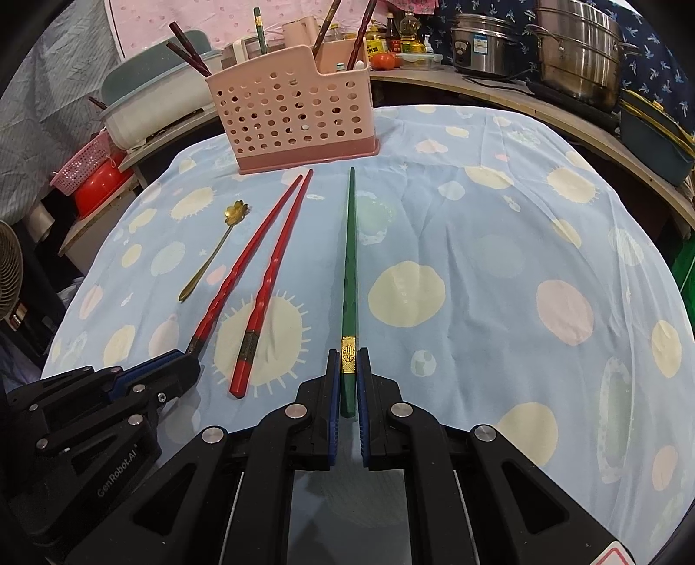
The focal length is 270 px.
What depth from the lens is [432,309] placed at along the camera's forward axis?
0.149 m

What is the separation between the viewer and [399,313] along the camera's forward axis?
0.151 m

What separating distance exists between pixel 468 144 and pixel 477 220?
0.167 metres

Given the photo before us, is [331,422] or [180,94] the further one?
[180,94]

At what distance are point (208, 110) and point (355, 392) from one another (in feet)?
2.752

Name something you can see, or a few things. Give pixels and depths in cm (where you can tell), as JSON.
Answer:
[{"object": "dish rack", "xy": [160, 99], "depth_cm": 46.3}, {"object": "tablecloth", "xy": [521, 226], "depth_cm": 17.7}, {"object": "green chopstick", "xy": [349, 260], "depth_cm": 17.1}, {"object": "rice cooker", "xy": [482, 39]}]

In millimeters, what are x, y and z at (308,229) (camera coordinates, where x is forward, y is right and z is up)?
(212, -33, 51)

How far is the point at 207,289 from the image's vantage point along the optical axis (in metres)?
0.189

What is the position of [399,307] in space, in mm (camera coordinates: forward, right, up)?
(154, 29, -9)

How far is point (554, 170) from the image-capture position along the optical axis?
8.80 inches

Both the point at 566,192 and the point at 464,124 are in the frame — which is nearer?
the point at 566,192

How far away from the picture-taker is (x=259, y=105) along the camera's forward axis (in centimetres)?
23.7

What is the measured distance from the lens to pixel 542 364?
0.374ft

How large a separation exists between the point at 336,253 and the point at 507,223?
13.6 cm

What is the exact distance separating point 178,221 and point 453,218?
29.8 centimetres

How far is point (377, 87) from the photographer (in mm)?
785

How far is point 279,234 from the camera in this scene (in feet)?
0.702

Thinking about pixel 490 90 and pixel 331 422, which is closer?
pixel 331 422
